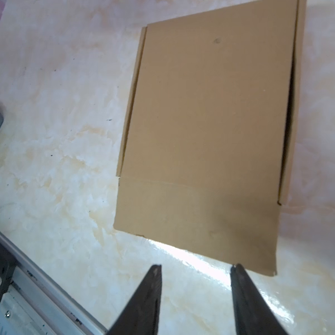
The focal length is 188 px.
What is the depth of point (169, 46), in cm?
18.3
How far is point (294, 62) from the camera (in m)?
0.14
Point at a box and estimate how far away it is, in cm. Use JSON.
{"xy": [206, 130], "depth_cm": 15.8}
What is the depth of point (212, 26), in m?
0.17
